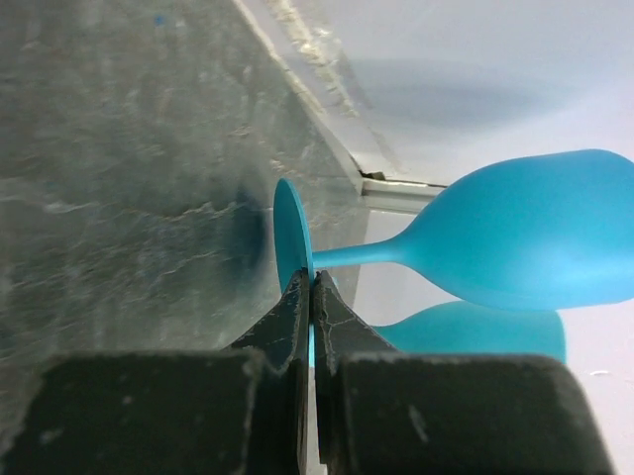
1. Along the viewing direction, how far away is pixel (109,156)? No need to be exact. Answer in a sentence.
The camera depth at pixel (109,156) is 11 centimetres.
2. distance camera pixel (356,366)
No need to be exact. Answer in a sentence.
From where the picture was taken, pixel (356,366) is about 3 centimetres away.
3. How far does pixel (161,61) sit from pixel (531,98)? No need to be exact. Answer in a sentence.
The distance of pixel (531,98) from pixel (161,61) is about 20 centimetres.
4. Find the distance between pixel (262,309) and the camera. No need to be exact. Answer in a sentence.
The camera is separated from pixel (262,309) by 21 centimetres.
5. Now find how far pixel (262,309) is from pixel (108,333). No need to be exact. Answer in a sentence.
A straight line from pixel (108,333) to pixel (262,309) would be 10 centimetres long.
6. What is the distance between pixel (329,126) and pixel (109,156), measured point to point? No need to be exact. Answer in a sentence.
Pixel (329,126) and pixel (109,156) sit about 21 centimetres from each other.
